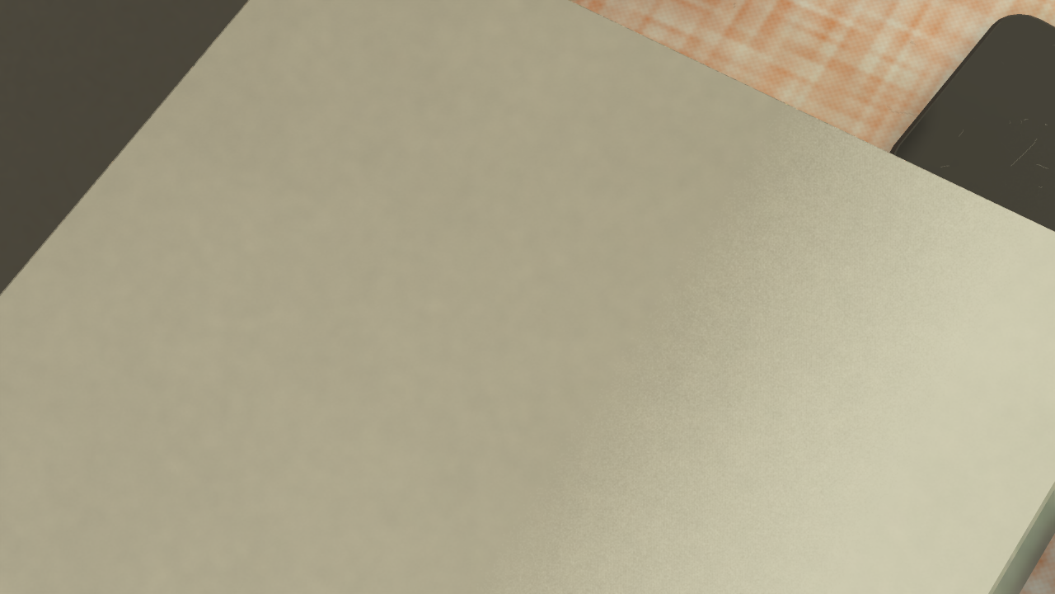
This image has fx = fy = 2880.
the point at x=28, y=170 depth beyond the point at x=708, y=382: 48.0 centimeters
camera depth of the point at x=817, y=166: 75.1 centimeters
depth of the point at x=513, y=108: 76.3 centimeters
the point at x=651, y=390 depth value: 71.5 centimeters
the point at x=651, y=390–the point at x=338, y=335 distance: 8.0 centimeters
